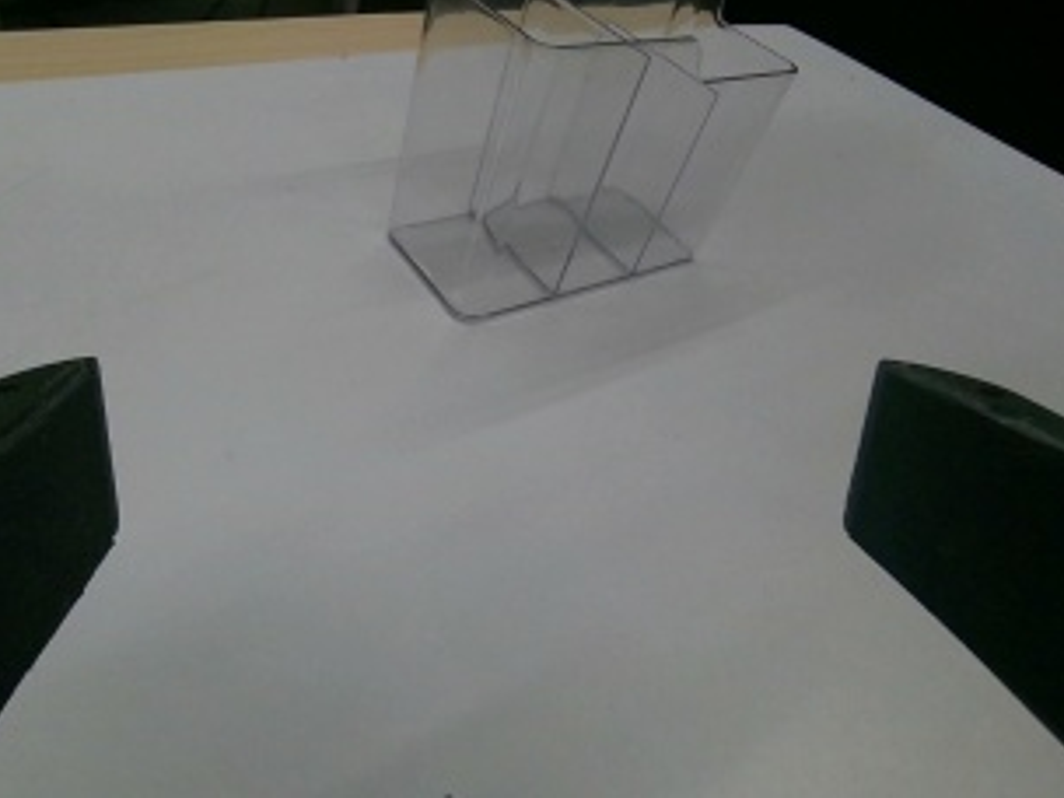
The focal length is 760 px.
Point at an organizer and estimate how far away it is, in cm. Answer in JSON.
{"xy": [593, 103], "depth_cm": 22.8}
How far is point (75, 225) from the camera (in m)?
0.274
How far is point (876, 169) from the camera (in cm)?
43.4
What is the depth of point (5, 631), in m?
0.072
